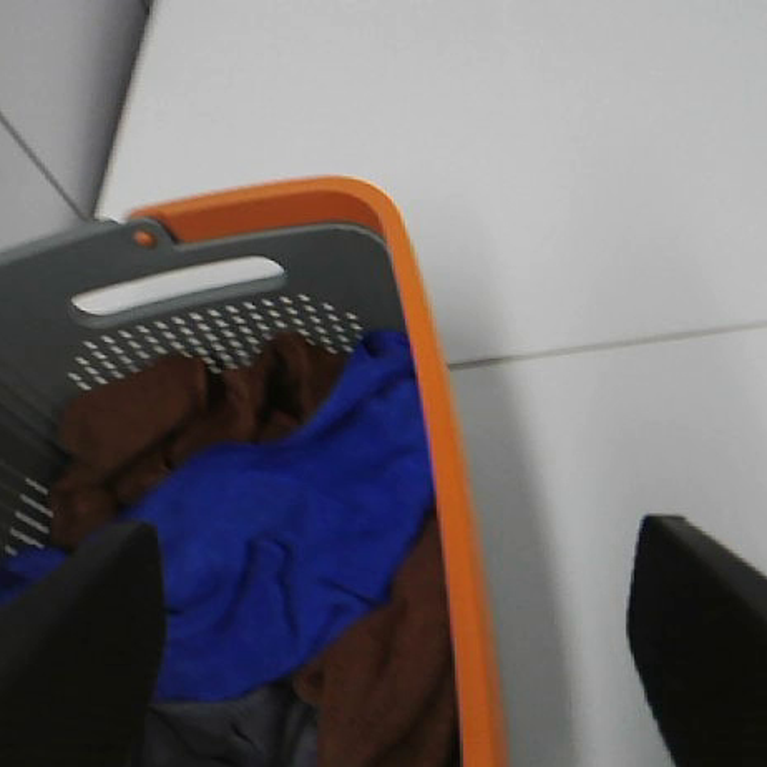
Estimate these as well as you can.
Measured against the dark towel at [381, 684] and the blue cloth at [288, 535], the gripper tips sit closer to the dark towel.
